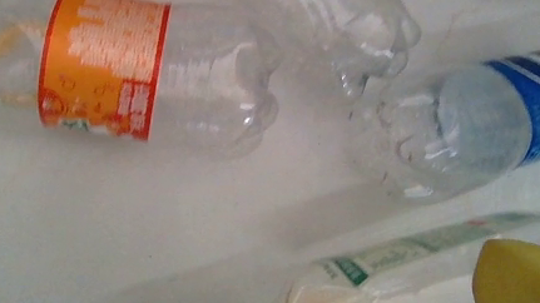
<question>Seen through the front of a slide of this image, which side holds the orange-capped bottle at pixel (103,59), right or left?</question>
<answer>Left.</answer>
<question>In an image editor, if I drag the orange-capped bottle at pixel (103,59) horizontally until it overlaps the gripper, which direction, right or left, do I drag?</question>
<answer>Right.</answer>
